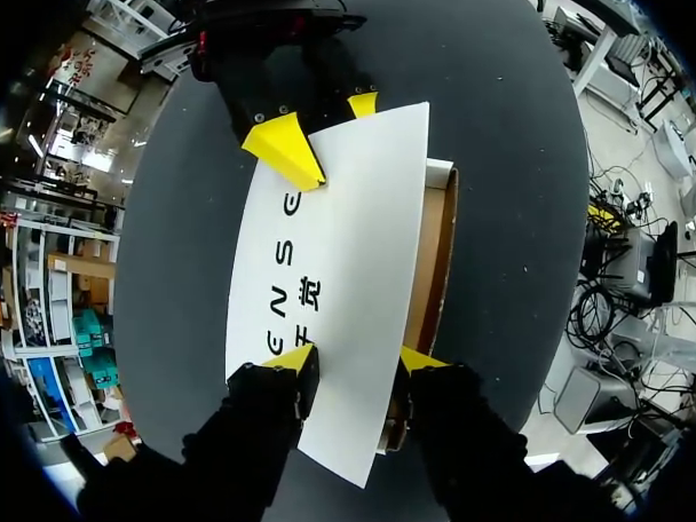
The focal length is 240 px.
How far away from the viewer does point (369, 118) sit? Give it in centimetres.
Approx. 11cm
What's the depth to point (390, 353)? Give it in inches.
Approx. 3in
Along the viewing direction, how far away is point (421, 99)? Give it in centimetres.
Approx. 17cm
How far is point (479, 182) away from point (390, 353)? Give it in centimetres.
Approx. 14cm
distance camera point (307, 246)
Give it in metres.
Approx. 0.12m
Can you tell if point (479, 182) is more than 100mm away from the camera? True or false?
True
